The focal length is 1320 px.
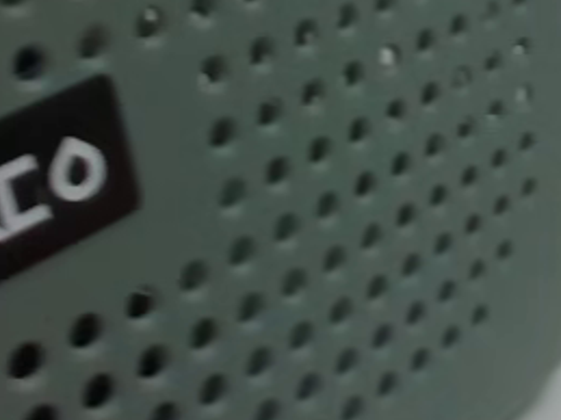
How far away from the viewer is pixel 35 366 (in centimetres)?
18.9

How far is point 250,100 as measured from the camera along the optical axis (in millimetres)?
207

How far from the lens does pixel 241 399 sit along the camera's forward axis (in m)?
0.220

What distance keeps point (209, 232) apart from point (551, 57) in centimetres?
9.8

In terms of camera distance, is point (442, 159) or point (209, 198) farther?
point (442, 159)

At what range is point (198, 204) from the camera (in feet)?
0.669

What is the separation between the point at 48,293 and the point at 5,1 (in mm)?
42

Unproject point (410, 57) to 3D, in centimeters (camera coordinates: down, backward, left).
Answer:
(-2.7, -23.4, -2.3)

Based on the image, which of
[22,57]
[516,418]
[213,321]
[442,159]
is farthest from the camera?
[516,418]

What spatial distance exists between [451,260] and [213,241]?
6.7 cm

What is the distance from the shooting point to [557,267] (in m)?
0.291

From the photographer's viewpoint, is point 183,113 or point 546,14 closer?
point 183,113

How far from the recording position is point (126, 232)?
0.195 m

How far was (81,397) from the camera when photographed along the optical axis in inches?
7.72

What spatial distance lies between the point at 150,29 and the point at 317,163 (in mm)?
45

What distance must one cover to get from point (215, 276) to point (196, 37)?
0.127 ft

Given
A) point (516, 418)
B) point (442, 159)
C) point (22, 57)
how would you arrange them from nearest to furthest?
point (22, 57)
point (442, 159)
point (516, 418)

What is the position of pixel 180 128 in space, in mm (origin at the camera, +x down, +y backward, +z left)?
(-12, -198, 15)

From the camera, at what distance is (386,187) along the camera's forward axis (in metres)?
0.237

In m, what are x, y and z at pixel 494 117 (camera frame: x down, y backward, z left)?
(-0.018, -0.260, -0.042)

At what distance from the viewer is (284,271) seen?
22.2 centimetres

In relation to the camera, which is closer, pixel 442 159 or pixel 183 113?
pixel 183 113
